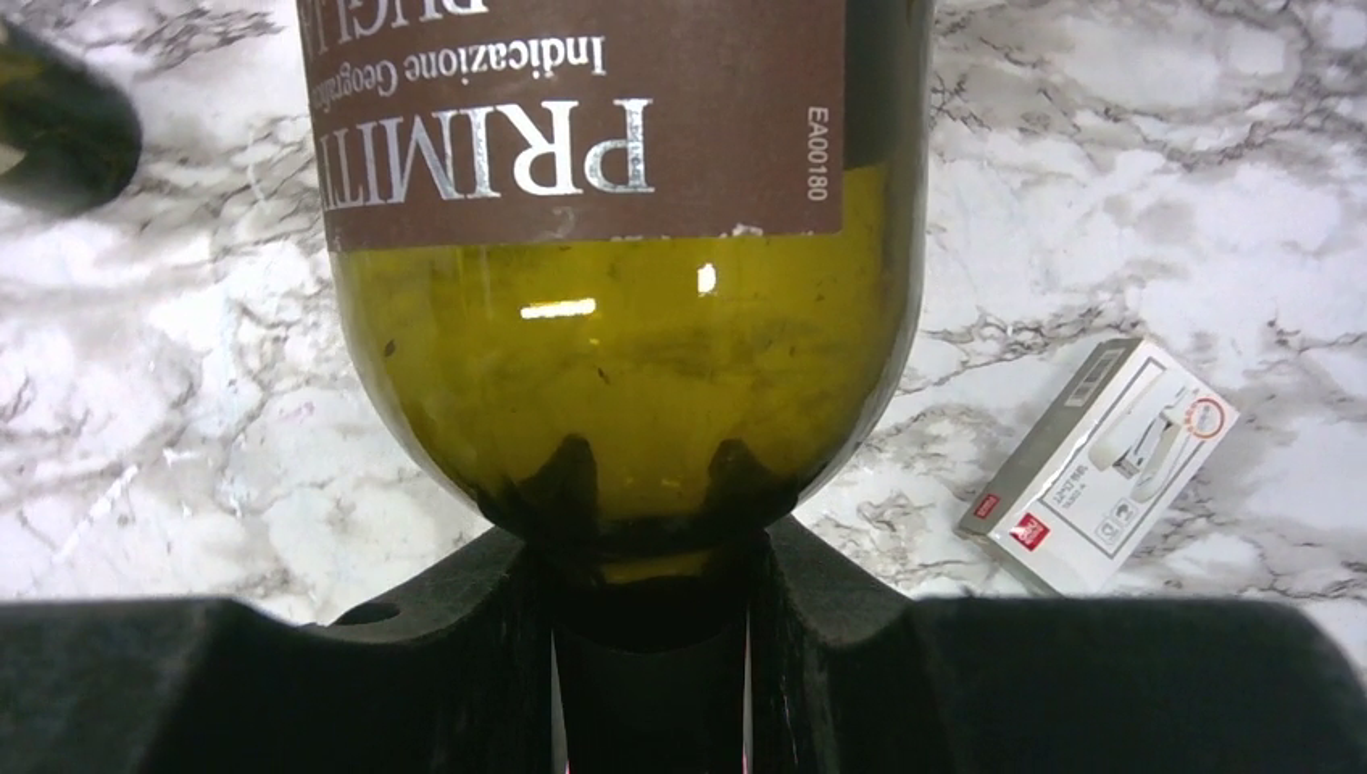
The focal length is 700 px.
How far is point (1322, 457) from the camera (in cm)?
33.0
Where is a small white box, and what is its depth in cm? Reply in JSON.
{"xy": [1127, 434], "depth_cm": 29.6}
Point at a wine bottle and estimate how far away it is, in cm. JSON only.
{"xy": [68, 116], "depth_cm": 29.1}
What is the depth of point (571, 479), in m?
0.079
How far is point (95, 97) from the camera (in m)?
0.306
